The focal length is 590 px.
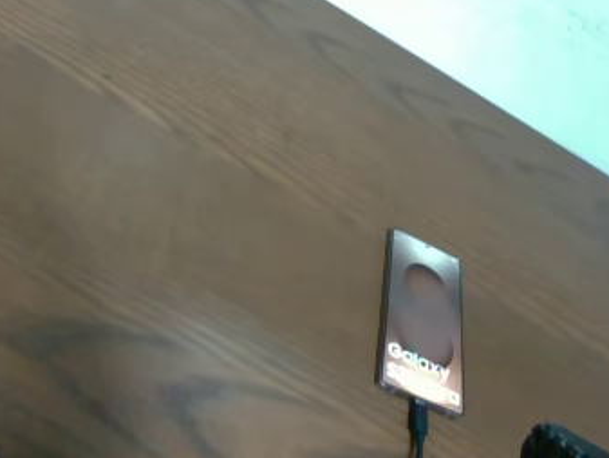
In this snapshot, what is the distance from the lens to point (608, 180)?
0.865 m

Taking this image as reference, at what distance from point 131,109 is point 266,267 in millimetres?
170

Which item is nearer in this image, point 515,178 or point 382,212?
point 382,212

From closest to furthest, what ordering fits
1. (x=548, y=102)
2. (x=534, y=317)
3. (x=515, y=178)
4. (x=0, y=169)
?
(x=0, y=169) → (x=534, y=317) → (x=515, y=178) → (x=548, y=102)

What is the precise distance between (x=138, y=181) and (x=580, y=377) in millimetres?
449

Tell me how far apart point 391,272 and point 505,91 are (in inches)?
15.91

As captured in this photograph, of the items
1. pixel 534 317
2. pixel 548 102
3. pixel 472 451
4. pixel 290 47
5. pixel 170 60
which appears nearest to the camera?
pixel 472 451

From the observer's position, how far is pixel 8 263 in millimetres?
350

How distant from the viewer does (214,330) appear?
39.9cm

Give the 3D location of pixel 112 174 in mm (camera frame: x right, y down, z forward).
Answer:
(-143, -40, 427)

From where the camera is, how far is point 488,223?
2.122ft

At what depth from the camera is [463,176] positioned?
671 millimetres

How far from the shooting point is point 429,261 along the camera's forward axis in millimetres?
551

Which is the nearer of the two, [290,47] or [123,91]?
[123,91]

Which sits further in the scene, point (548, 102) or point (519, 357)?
point (548, 102)

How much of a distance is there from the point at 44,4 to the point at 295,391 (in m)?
0.383

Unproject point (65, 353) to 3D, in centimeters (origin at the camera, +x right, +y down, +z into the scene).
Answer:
(-14.3, 7.5, 33.8)

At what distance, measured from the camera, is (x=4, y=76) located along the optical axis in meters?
0.426

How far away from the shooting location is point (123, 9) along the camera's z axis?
53.7cm

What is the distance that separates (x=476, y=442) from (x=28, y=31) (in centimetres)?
48.5

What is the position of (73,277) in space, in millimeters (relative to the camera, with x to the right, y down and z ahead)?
(-150, 31, 367)

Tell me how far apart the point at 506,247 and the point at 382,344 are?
24.0cm

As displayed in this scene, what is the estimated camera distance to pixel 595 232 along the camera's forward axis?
2.473 ft
